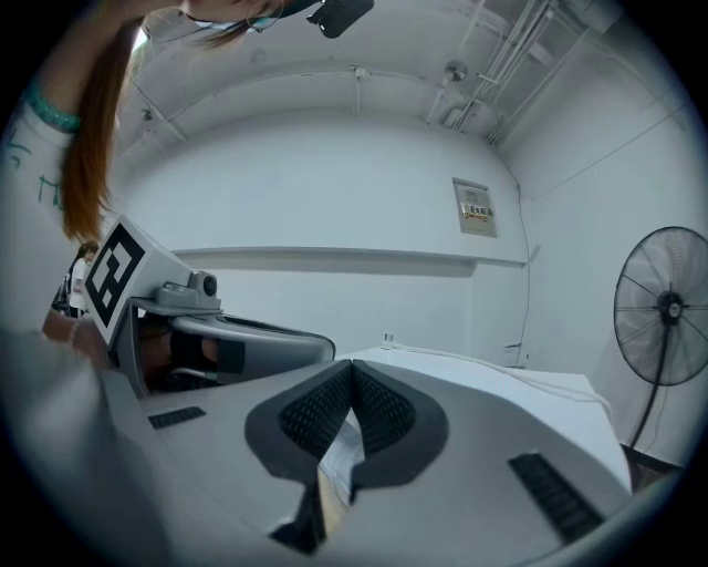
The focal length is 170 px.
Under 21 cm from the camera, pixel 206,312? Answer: Yep.
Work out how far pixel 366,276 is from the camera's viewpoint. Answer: 128.6 cm.
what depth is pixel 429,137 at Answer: 130.4 cm.
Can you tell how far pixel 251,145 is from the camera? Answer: 121.5 cm.
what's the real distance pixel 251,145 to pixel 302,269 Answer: 137.6 cm.
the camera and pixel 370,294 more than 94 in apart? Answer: Nope.
